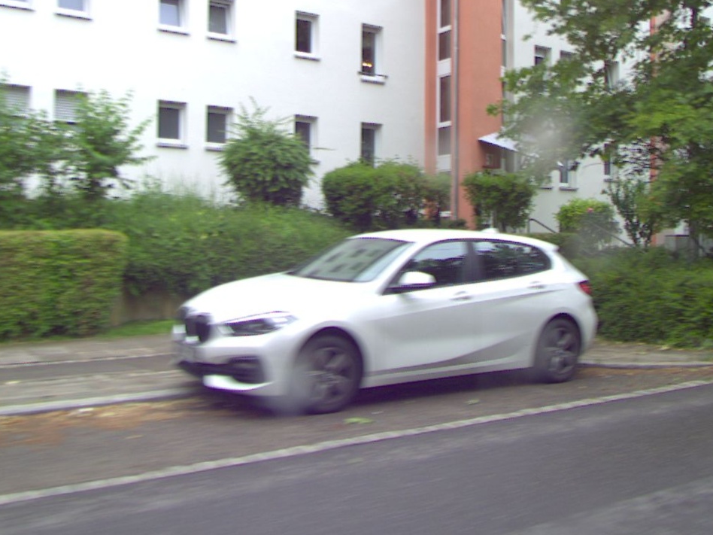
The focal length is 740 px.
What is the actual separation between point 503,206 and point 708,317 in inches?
333

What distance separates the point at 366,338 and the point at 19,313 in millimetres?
6538

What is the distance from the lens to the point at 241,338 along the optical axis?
225 inches

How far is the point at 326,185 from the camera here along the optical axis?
16.2m

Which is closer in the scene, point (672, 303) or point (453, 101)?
point (672, 303)

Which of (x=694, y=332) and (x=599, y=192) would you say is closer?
(x=694, y=332)

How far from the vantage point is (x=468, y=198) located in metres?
17.6

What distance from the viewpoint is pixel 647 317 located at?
10011mm

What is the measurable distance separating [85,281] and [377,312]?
252 inches

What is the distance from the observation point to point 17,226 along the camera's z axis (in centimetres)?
1037

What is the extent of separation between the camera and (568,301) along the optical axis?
296 inches

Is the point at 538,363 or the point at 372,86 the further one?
the point at 372,86

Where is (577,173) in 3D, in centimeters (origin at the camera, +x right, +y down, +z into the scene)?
(704, -291, 2417)

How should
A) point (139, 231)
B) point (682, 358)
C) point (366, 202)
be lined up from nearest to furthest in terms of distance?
point (682, 358) < point (139, 231) < point (366, 202)

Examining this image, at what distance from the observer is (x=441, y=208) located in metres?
21.4

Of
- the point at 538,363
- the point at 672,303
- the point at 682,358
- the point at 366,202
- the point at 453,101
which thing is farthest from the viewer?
the point at 453,101

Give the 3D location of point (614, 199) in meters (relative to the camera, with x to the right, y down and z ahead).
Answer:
(7.06, -1.85, 20.97)

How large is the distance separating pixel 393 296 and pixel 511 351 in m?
1.50

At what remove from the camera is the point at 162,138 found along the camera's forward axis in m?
17.1

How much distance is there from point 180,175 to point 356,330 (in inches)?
490

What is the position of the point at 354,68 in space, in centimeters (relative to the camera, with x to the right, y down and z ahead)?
(-8, -528, 2021)

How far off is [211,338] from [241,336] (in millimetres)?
252

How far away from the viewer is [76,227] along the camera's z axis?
35.3 ft
